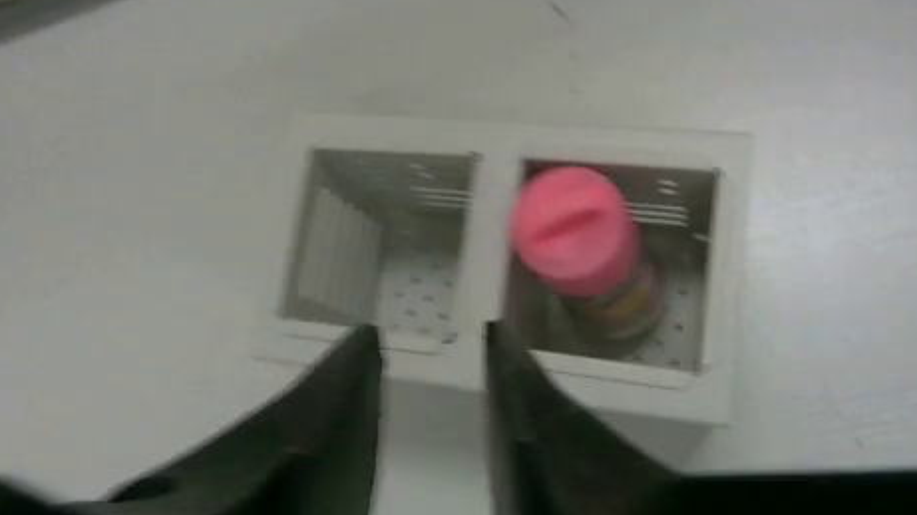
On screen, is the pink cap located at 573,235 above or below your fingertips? above
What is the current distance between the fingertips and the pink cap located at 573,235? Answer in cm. 12.8
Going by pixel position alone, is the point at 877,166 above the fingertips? yes
